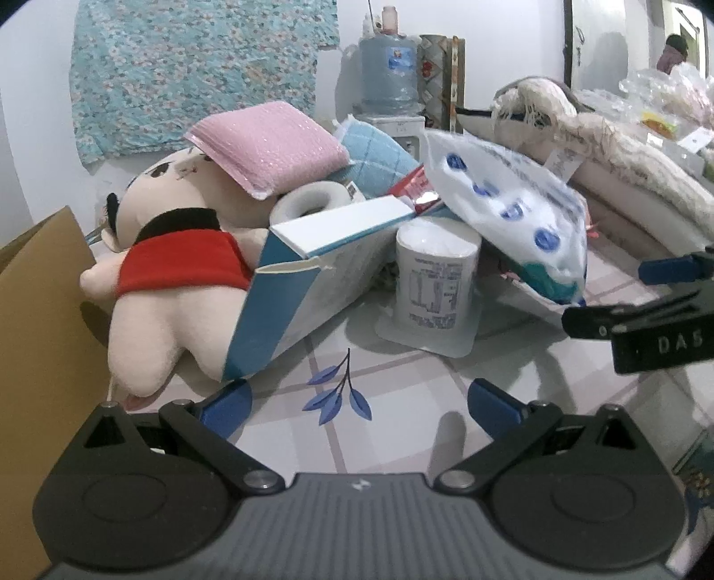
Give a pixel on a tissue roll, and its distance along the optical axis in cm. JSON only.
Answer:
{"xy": [313, 201], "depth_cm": 19.4}

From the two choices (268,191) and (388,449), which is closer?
(388,449)

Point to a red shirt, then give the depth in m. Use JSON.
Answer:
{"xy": [179, 277], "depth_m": 0.158}

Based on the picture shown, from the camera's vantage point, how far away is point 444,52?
1232mm

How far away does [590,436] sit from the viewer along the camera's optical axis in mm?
67

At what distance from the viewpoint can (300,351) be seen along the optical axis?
0.619 ft

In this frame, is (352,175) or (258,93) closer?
(352,175)

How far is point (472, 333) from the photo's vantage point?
19.0 cm

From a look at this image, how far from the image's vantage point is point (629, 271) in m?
0.238

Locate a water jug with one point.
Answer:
(388,72)

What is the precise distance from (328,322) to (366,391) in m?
0.055

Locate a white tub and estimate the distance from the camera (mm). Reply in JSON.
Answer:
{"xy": [435, 277], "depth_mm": 162}

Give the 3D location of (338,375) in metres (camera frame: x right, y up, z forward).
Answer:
(-0.011, -0.038, 0.175)

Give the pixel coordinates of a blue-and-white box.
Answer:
[313,286]

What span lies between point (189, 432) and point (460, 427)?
11.8 cm

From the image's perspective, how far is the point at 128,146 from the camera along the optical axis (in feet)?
3.930

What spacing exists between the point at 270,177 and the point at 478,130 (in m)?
0.436

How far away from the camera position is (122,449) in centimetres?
5.9

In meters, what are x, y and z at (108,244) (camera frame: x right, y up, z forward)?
(-0.192, 0.045, 0.205)

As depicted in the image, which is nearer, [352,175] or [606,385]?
[606,385]

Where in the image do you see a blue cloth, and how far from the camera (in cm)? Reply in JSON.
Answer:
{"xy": [379, 156], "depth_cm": 25.3}

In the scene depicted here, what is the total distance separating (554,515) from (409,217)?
16.4cm

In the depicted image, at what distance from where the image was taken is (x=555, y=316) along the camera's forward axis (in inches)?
7.79
